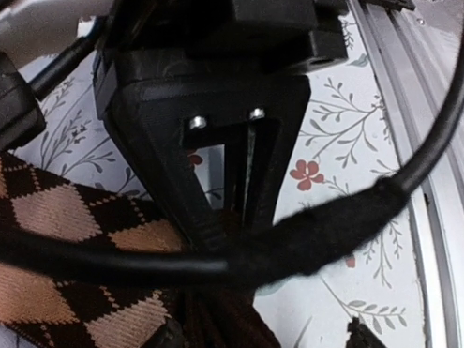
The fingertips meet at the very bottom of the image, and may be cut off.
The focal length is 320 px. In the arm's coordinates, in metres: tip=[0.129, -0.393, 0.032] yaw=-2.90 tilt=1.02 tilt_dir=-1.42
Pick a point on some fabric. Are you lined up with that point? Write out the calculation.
Fabric: at (91, 326)
Where the gripper would land if it went straight down: (260, 340)
Gap right in the picture ≈ -0.065 m
Gap up in the picture ≈ 0.000 m
Picture right, in the arm's axes = (cos(yaw), sin(yaw)) = (cos(-2.90), sin(-2.90)) = (-0.971, -0.239)
Picture up, in the arm's axes = (-sin(yaw), cos(yaw)) = (0.239, -0.971)
Move = gap right × picture right + gap up × picture up = -0.065 × (-0.971, -0.239) + 0.000 × (0.239, -0.971) = (0.063, 0.016) m
Goal = tip + move = (0.129, -0.393) + (0.063, 0.016) = (0.192, -0.377) m
Length of the move = √(0.063² + 0.016²) = 0.065 m
Lined up (within 0.02 m)? 0.065 ≥ 0.02, so no
